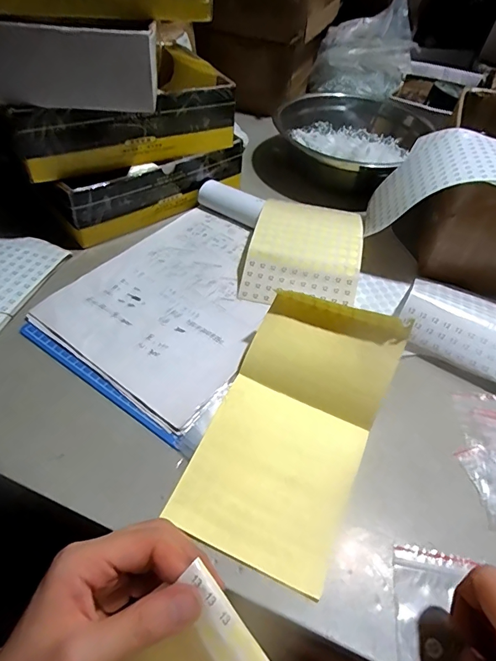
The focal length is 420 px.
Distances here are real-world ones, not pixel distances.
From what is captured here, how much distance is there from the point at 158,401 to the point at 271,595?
172mm

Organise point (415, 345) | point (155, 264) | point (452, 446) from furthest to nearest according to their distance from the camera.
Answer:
point (155, 264), point (415, 345), point (452, 446)

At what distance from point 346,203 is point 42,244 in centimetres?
40.8

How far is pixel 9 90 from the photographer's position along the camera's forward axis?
440mm

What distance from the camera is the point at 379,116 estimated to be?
2.149 feet

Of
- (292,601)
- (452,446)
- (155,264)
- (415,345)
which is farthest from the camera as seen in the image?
(155,264)

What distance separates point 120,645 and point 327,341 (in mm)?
260

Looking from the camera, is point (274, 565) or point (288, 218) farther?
point (288, 218)

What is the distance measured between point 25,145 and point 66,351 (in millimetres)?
210

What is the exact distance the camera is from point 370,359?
14.37 inches

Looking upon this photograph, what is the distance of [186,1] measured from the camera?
15.39 inches

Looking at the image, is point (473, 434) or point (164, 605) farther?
point (473, 434)

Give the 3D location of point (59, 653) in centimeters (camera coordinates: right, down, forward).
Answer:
(-9.1, 15.7, 20.4)

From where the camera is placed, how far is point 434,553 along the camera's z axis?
305mm

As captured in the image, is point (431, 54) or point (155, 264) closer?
point (155, 264)

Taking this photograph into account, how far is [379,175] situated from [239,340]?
342 millimetres

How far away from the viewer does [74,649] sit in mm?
206

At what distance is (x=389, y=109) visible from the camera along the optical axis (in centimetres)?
64.8

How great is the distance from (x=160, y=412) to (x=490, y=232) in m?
0.396

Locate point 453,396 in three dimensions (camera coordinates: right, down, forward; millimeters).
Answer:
(196, 63, 399)

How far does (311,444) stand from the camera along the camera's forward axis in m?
0.349

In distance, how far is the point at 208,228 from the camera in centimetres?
53.0

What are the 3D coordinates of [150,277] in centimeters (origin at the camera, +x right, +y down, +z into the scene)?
(-10.9, -6.0, 46.9)
